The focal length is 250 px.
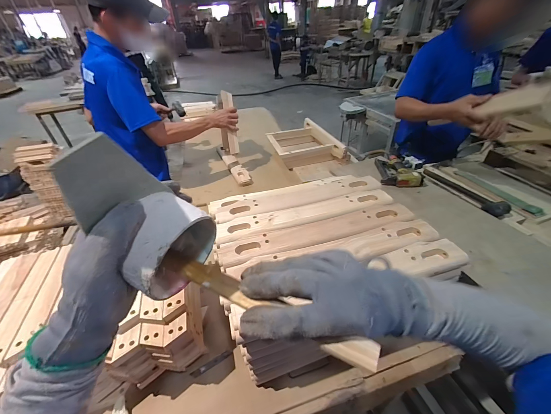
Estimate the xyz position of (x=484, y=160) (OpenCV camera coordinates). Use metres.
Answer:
(1.062, -0.237, 1.251)

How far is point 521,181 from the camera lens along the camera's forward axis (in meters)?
1.062

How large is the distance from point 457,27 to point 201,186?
1.309 meters

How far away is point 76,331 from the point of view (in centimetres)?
18.0

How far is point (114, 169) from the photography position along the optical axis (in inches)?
6.49

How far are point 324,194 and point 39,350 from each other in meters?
0.633

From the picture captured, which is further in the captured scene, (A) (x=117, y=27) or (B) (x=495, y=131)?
(B) (x=495, y=131)

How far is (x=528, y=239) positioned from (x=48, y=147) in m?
2.779

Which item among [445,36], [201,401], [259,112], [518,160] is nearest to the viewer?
[201,401]

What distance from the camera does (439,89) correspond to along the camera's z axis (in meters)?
1.164

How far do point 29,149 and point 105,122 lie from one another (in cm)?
137.5

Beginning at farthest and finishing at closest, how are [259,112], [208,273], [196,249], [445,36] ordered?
[259,112], [445,36], [196,249], [208,273]

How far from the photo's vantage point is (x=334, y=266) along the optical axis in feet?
0.633

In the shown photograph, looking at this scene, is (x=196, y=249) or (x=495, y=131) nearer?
(x=196, y=249)

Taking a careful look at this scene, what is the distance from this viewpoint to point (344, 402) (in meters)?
0.539

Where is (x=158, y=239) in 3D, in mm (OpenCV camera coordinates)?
(-86, 24, 180)

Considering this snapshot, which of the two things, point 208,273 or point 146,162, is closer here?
point 208,273

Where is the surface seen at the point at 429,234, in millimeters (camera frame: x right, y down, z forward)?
(358, 63, 571)

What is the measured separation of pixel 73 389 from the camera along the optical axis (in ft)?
0.619

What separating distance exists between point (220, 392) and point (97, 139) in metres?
0.610

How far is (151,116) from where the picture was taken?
3.220ft

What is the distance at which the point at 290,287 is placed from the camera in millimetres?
184

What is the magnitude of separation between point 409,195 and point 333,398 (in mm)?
671
